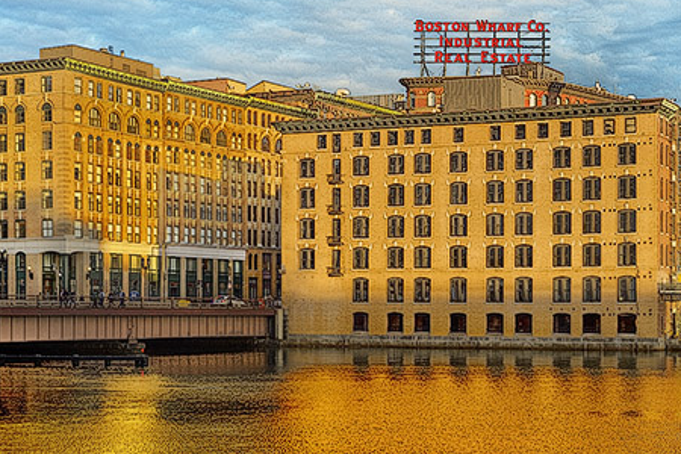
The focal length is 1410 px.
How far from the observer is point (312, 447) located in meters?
53.4

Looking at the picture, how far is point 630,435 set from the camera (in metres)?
56.9

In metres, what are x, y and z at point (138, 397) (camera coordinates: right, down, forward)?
(-10.89, 9.18, 76.86)

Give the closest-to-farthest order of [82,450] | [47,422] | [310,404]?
[82,450] → [47,422] → [310,404]

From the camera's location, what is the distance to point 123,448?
5238cm

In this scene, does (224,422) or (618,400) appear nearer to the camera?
(224,422)

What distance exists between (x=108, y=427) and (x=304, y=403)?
15.7 m

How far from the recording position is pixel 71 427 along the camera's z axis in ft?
196

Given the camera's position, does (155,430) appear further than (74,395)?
No

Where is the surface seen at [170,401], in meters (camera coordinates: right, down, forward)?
(-8.78, 9.03, 73.52)

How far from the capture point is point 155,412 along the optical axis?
6725 cm

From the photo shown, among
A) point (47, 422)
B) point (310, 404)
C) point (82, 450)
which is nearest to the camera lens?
point (82, 450)

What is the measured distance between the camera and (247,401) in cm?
7392

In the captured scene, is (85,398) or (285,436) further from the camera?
(85,398)

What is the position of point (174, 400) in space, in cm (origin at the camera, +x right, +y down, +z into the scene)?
(-867, 908, 7458)

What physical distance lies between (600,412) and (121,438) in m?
24.0

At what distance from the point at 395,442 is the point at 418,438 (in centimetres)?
192

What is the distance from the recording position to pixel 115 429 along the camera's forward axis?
5910 cm

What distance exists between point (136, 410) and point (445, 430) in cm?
1650

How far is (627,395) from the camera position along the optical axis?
77.4 metres

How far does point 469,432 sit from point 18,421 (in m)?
19.7

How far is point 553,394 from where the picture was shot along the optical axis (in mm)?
78727

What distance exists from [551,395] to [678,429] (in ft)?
61.6
